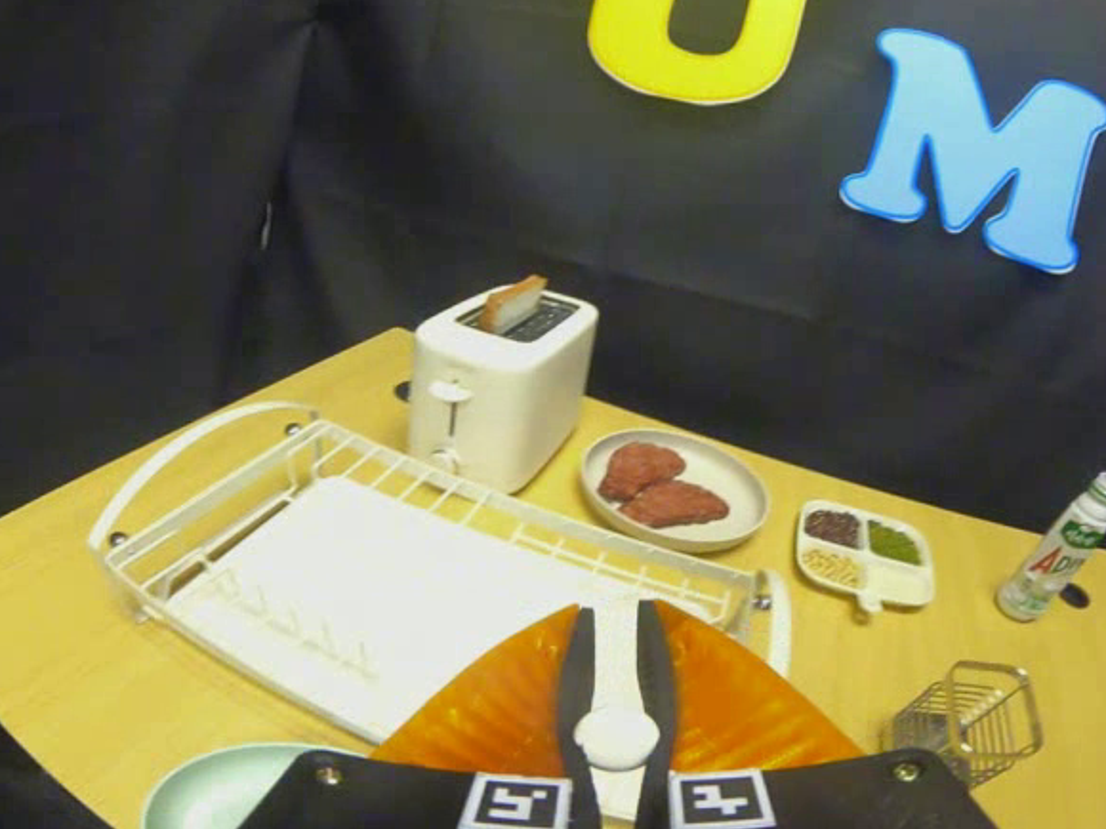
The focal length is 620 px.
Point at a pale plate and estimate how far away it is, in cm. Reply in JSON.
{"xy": [714, 467], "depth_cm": 70.6}
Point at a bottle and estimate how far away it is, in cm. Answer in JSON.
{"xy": [1028, 591], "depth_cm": 50.1}
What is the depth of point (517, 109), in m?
0.80
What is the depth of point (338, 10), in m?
0.80
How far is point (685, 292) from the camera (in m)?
0.83
